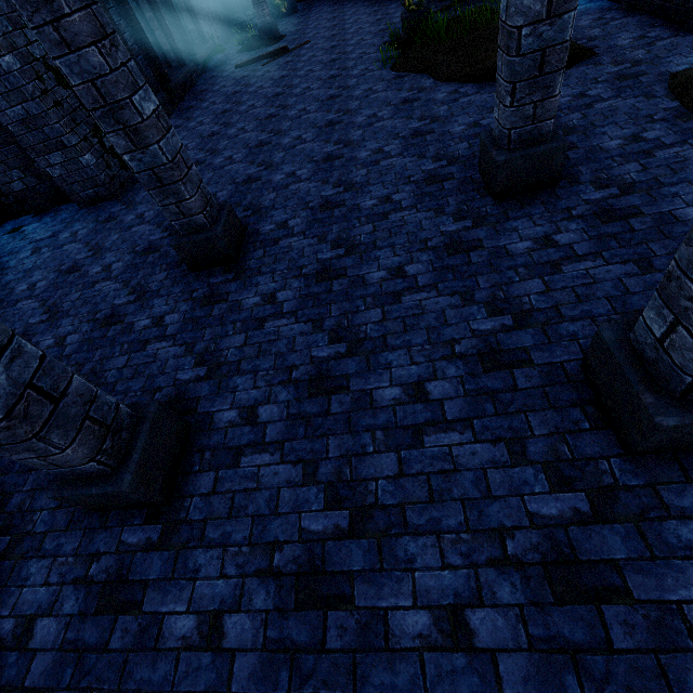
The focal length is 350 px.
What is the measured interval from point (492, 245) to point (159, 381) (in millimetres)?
3802

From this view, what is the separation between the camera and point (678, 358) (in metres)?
1.74

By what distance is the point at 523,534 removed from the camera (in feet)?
6.87

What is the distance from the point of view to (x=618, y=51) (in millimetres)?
5609

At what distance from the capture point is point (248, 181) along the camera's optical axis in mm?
6180

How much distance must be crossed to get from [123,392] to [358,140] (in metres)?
5.39

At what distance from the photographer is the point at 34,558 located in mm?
2811

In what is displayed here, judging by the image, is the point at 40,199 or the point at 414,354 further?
the point at 40,199

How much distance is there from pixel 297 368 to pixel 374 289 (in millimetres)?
1187

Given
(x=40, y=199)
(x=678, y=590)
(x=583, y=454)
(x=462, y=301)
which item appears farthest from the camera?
(x=40, y=199)

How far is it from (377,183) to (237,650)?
5.23 m

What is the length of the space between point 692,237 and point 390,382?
2000 millimetres

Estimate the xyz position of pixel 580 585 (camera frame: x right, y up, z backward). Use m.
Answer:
(1.28, -1.30, -1.89)

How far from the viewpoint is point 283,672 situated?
199 cm

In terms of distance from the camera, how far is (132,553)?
2627mm

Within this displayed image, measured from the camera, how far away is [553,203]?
3.81 meters

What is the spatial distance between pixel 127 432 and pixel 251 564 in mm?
1335

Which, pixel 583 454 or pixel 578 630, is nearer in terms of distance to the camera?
pixel 578 630

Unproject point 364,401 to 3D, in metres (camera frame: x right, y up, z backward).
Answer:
(0.15, -0.46, -2.92)

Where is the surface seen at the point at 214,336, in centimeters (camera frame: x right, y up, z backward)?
(-148, 12, -389)

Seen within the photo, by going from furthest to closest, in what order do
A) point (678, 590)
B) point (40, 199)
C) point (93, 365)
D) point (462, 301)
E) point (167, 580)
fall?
point (40, 199) → point (93, 365) → point (462, 301) → point (167, 580) → point (678, 590)

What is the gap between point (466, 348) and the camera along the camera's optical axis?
9.78 feet

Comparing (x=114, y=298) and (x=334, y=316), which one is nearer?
(x=334, y=316)
